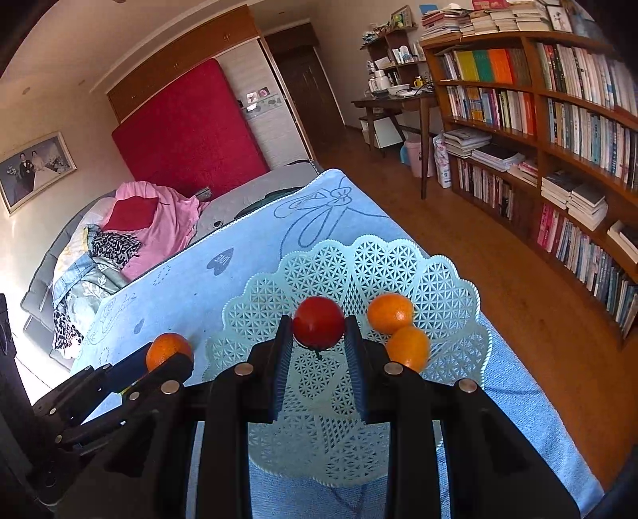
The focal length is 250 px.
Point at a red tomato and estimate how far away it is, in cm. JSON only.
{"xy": [318, 321], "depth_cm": 11.3}
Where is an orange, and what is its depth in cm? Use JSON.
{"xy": [390, 312], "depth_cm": 19.0}
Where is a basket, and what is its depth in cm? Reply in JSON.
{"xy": [318, 438], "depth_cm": 14.1}
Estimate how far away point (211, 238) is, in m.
0.546
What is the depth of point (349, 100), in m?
3.667
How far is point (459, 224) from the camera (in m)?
1.304
